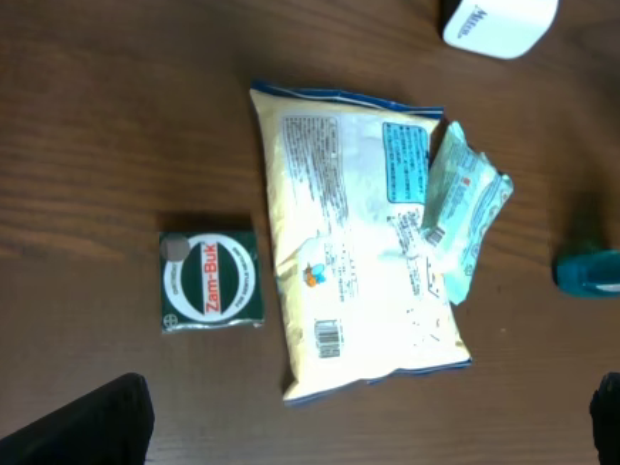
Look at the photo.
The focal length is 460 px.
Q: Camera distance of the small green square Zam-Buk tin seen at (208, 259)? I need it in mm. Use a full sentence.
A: The small green square Zam-Buk tin sits about 293 mm away.
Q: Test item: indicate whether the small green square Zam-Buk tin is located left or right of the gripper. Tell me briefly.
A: Confirmed: left.
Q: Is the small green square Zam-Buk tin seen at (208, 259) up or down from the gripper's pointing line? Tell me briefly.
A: It's down.
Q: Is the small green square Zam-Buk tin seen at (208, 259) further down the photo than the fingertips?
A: No.
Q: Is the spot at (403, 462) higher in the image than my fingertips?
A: No.
